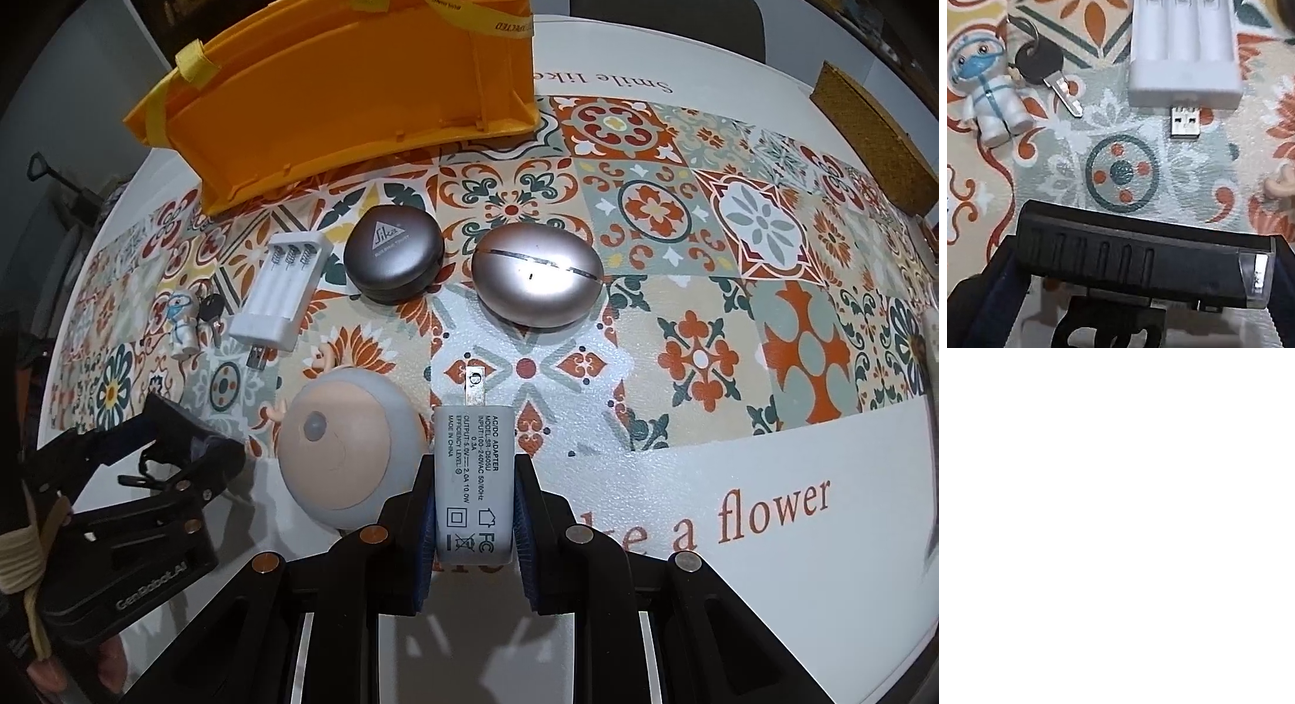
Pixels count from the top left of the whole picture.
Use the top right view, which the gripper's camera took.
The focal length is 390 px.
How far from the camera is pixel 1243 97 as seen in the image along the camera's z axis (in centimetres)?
16.3

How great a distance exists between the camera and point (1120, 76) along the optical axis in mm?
171

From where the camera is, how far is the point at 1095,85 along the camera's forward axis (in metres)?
0.170

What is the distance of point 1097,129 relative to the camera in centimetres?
16.5

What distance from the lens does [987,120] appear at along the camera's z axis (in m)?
0.155

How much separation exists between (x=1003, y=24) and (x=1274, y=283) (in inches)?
6.77

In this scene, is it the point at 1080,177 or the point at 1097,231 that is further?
the point at 1080,177

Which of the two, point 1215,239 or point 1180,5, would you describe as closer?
point 1215,239

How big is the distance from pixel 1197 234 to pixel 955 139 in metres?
0.124

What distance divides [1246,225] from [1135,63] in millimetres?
80

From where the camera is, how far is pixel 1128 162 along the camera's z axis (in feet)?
0.525

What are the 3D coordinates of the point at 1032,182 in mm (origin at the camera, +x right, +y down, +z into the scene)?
(-37, 4, 162)

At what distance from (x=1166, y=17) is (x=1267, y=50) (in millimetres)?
50

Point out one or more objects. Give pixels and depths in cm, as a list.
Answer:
- small masked figurine (987, 85): 15.4 cm
- black bike light (1141, 262): 9.7 cm
- key (1047, 69): 17.0 cm
- white battery charger (1184, 41): 16.6 cm

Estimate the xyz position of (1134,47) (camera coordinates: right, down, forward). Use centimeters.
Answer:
(0.6, -5.5, 16.5)

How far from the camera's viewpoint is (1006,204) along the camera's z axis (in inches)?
6.31

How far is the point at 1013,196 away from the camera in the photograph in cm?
16.1

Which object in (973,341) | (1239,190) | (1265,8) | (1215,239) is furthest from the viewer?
(1265,8)
